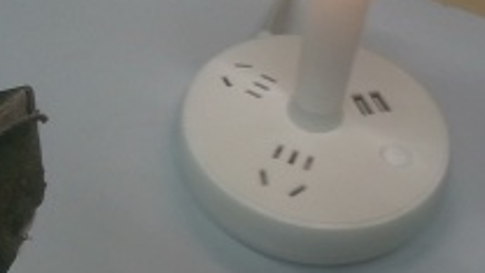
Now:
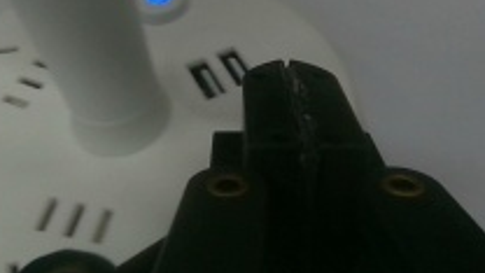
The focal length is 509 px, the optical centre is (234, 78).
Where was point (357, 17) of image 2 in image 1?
[445, 97]
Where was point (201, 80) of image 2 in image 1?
[358, 105]
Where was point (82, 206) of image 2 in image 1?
[297, 152]
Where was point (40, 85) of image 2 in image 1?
[267, 88]
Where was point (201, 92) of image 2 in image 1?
[359, 111]
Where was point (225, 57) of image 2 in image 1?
[372, 96]
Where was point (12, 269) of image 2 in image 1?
[262, 172]
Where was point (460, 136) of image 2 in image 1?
out of view
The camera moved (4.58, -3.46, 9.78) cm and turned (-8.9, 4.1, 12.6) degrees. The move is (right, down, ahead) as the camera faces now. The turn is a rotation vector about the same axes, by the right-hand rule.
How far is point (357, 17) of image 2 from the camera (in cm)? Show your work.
In image 1: (445, 97)
Lens distortion: small
Without the rotation = (445, 97) rotated by (8.9, -4.1, -12.6) degrees = (397, -23)
Disparity in x = 397 - 357 = 40 px
Pixels from centre = 397 - 234 = 163 px
Depth = (focal length * move right - pixels from centre * move ahead) / disparity = (509 * 4.58 - 163 * 9.78) / 40 = (2331.22 - 1594.14) / 40 = 737.08 / 40 = 18.4 cm
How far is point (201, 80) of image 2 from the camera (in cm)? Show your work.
In image 1: (358, 105)
Lens distortion: small
Without the rotation = (358, 105) rotated by (8.9, -4.1, -12.6) degrees = (315, 3)
Disparity in x = 315 - 201 = 114 px
Pixels from centre = 315 - 234 = 81 px
Depth = (focal length * move right - pixels from centre * move ahead) / disparity = (509 * 4.58 - 81 * 9.78) / 114 = (2331.22 - 792.18) / 114 = 1539.04 / 114 = 13.5 cm
